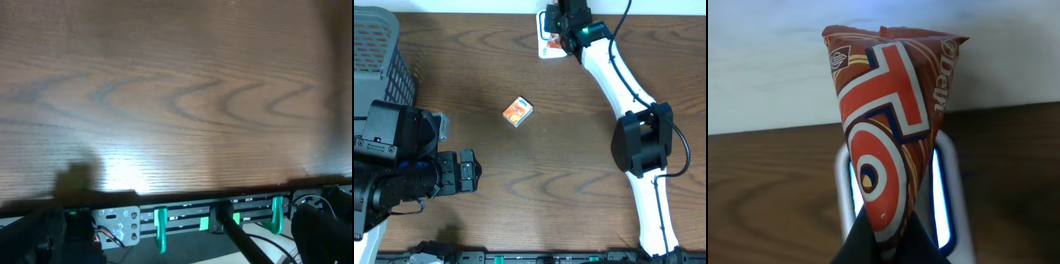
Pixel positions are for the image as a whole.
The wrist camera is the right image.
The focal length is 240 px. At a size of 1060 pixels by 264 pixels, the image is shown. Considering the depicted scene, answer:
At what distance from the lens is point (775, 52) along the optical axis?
195 mm

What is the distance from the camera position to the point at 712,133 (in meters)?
0.343

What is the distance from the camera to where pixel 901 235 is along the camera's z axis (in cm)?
6.5

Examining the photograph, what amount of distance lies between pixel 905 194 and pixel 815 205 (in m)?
0.226

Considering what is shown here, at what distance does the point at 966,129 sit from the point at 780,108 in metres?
0.212

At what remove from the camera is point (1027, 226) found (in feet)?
0.689

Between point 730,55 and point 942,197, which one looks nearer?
point 942,197

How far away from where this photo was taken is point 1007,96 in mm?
246

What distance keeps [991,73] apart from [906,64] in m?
0.173

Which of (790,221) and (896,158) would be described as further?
(790,221)

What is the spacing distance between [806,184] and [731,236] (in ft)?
0.344

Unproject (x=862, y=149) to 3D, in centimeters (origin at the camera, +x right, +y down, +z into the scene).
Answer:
(-0.6, 0.5, 6.5)

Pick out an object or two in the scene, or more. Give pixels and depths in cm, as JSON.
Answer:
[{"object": "snack packet", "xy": [884, 132], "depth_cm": 6.5}, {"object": "scanner", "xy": [949, 198], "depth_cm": 16.0}]

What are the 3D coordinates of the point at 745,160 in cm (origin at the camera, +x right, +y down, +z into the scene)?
(-18.4, 3.8, 31.2)

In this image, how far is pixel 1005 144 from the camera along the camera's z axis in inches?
9.57

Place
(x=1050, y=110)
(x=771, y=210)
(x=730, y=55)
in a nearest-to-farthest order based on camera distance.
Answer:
1. (x=730, y=55)
2. (x=1050, y=110)
3. (x=771, y=210)

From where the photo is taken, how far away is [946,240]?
15.5 centimetres

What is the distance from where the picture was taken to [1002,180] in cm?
23.0
